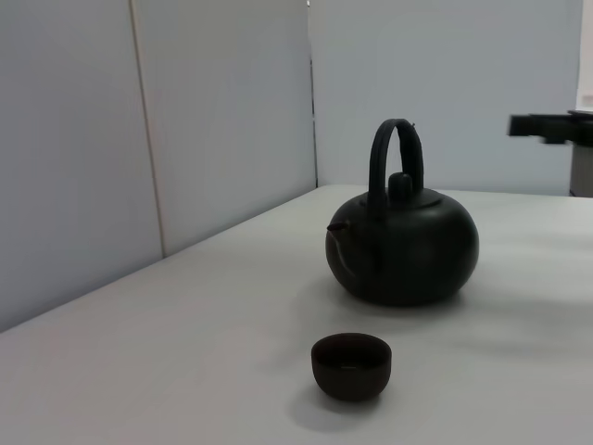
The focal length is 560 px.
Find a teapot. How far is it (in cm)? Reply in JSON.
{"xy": [402, 243], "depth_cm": 45.4}
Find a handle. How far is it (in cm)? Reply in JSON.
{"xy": [410, 147], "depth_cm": 50.7}
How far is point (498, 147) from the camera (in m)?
0.837
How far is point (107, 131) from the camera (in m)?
0.577
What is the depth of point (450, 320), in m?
0.458
